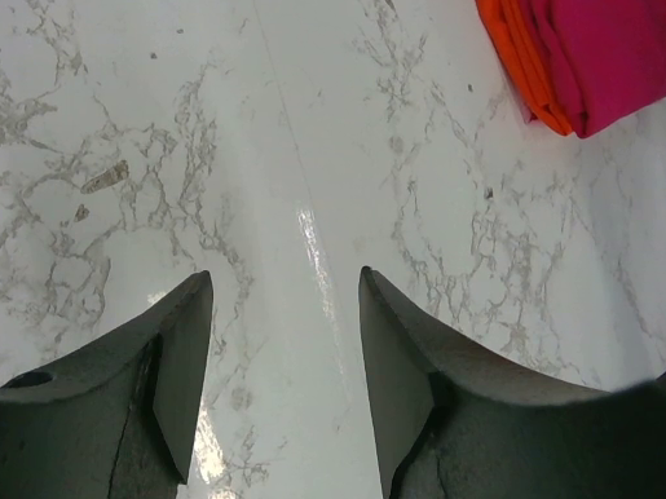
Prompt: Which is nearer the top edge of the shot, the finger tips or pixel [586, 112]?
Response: pixel [586, 112]

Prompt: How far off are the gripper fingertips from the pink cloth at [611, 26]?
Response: 413 millimetres

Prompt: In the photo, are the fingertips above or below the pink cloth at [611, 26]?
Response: below

